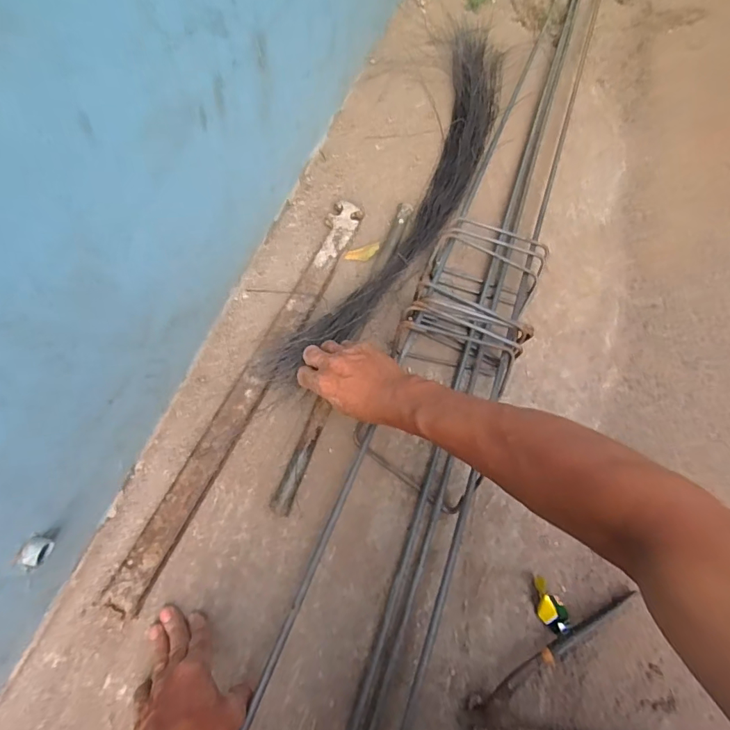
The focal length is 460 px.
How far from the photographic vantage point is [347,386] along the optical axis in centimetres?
46.3

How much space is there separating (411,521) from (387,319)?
271 mm

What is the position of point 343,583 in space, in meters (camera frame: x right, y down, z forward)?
(-0.023, 0.235, 0.498)

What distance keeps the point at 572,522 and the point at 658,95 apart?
984mm

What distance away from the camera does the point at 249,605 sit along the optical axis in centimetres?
47.8

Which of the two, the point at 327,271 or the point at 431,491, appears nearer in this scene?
the point at 431,491

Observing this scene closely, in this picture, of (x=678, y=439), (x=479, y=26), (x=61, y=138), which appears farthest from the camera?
(x=479, y=26)

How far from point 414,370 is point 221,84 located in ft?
1.267

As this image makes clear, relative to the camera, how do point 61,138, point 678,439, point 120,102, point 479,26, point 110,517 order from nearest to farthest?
point 61,138 < point 120,102 < point 110,517 < point 678,439 < point 479,26

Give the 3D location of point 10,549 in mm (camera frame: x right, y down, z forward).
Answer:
(-285, 148, 372)

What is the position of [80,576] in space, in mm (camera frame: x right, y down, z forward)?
(-288, 214, 469)

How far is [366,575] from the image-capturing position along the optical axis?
50.5 centimetres

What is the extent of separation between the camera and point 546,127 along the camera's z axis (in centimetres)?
85.6

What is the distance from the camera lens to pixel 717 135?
2.767ft

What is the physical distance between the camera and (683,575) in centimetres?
24.7

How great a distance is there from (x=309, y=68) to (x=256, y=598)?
2.223 feet

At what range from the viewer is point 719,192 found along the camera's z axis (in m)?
0.809

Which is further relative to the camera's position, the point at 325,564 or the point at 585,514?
the point at 325,564

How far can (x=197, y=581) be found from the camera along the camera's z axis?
484mm

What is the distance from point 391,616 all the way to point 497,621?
11.6 cm

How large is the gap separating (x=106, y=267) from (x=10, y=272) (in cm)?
8.3

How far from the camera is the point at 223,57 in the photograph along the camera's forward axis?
439 millimetres

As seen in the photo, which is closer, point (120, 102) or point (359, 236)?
point (120, 102)
